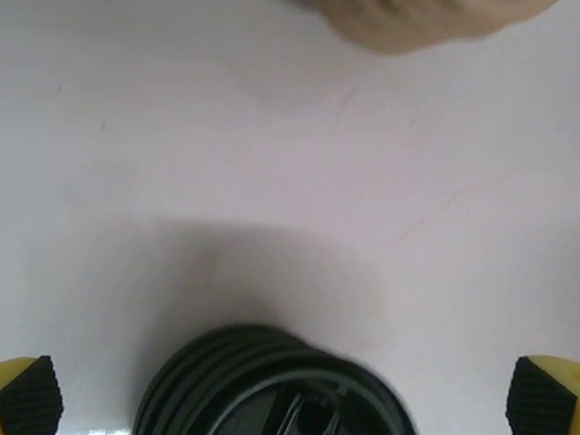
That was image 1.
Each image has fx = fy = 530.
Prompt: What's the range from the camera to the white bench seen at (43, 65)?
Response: 0.206 metres.

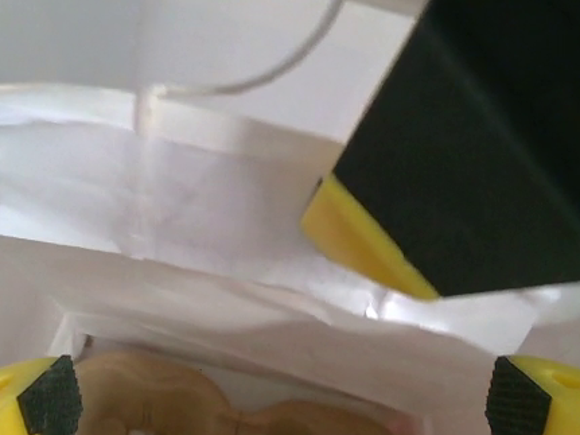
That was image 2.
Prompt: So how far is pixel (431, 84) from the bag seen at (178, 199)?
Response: 0.080 metres.

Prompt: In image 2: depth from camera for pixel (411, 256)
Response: 0.110 metres.

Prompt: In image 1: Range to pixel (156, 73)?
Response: 0.221 metres.

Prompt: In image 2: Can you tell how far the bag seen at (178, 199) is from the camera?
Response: 0.145 metres.

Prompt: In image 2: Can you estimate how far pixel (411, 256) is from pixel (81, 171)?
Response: 0.089 metres.

